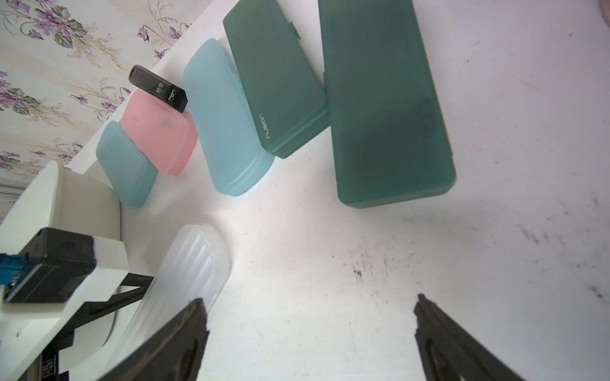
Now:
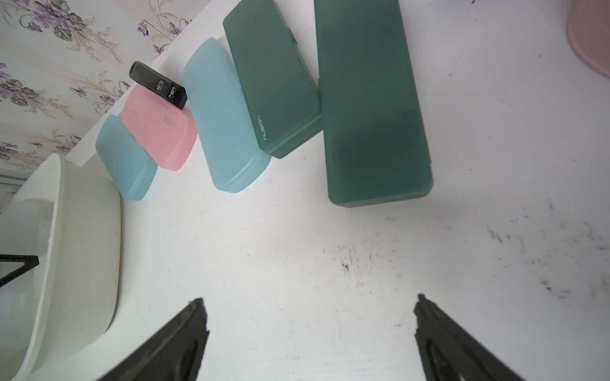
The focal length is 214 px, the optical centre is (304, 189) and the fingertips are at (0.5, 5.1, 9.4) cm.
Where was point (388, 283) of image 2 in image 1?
[407, 291]
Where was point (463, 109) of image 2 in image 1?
[485, 97]
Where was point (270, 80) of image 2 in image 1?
[272, 77]
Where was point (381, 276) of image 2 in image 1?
[398, 283]
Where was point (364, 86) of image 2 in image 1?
[374, 77]
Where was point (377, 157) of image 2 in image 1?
[391, 152]
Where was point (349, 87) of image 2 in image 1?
[357, 79]
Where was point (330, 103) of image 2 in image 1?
[338, 97]
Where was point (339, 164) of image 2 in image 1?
[348, 161]
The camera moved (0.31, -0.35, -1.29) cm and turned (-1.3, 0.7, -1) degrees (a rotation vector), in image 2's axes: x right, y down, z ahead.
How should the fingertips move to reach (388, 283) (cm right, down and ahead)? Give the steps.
Match in image 1: (407, 291)
Lens distortion: small
With the camera's turn undone = (407, 291) rotated by (1.3, -0.7, 1) degrees = (401, 286)
Shift in x = 401 - 388 = 13 px
Pixels from centre = 401 - 304 = 97 px
Depth = (focal length * move right - pixels from centre * move ahead) / shift = (214 * 0.31 - 97 * (-1.29)) / 13 = (66.34 - (-125.13)) / 13 = 191.47 / 13 = 14.7 cm
Right of the camera: about 5.8 cm
Down from the camera: about 6.0 cm
Offset = (right, down, depth) - fingertips = (5.8, 6.0, 14.7) - (0.5, 5.1, 9.4) = (5.3, 0.9, 5.3) cm
Between the fingers? no
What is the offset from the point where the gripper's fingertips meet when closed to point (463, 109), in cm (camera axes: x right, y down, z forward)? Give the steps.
Match in image 1: (485, 97)
Lens distortion: small
With the camera's turn undone = (485, 97) rotated by (1.3, -0.7, 1) degrees = (484, 95)
Shift in x = 484 - 463 = 21 px
Pixels from centre = 484 - 304 = 180 px
Depth = (focal length * move right - pixels from centre * move ahead) / shift = (214 * 0.31 - 180 * (-1.29)) / 21 = (66.34 - (-232.2)) / 21 = 298.54 / 21 = 14.2 cm
Right of the camera: about 10.5 cm
Down from the camera: about -5.0 cm
Offset = (right, down, depth) - fingertips = (10.5, -5.0, 14.2) - (0.5, 5.1, 9.4) = (10.0, -10.1, 4.8) cm
Between the fingers? no
